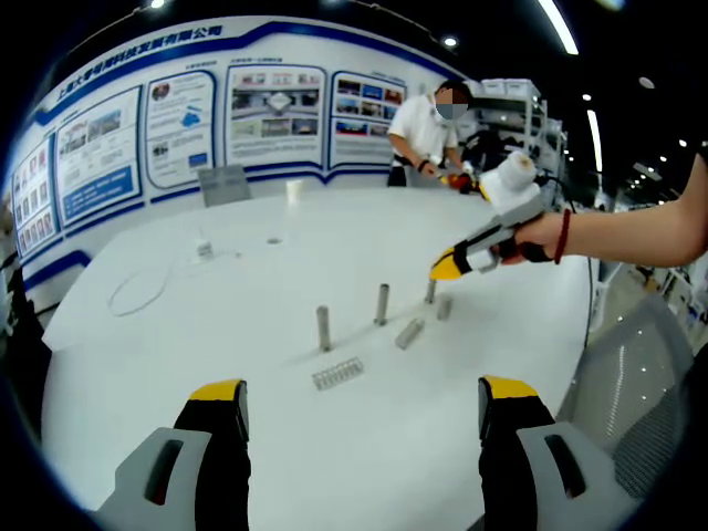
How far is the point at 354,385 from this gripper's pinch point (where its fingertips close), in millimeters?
117

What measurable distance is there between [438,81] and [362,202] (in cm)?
287.2

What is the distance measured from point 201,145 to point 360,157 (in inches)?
64.46

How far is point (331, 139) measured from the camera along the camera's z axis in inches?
82.64

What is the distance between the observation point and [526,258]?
25.5 cm

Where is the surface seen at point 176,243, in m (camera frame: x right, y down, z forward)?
(-0.516, -0.078, 0.510)

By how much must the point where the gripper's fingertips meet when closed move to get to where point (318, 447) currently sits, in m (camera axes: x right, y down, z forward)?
(-0.039, 0.090, 0.040)

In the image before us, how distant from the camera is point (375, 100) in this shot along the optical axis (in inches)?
81.60

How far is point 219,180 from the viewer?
1.511 metres

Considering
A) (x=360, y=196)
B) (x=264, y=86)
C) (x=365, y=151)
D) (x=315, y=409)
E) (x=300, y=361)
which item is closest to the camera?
(x=315, y=409)

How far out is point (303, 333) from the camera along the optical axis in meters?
0.281

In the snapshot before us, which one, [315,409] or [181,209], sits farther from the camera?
[181,209]

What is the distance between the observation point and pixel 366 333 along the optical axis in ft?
0.941

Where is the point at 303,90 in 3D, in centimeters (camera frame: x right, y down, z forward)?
(-53.0, -170.8, 168.2)

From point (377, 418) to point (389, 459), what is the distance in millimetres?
43

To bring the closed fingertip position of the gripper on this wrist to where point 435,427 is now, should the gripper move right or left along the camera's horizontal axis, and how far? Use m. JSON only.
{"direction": "right", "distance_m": 0.066}

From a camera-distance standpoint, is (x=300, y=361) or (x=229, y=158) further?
(x=229, y=158)

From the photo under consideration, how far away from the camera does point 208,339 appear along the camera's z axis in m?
0.250

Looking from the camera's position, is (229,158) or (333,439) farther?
(229,158)

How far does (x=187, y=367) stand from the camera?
0.204m

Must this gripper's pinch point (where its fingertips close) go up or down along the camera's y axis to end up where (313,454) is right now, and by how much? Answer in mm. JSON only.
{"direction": "down", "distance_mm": 93}

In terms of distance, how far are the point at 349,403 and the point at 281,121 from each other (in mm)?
2276

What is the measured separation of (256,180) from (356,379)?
85.64 inches

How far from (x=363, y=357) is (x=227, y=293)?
24.4 centimetres

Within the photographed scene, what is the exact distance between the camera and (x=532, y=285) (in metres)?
0.405

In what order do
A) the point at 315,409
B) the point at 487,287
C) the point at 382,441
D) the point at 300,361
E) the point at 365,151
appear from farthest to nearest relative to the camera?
the point at 365,151, the point at 487,287, the point at 300,361, the point at 315,409, the point at 382,441

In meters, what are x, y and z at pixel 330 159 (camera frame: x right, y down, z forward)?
(-0.305, -1.147, 2.210)
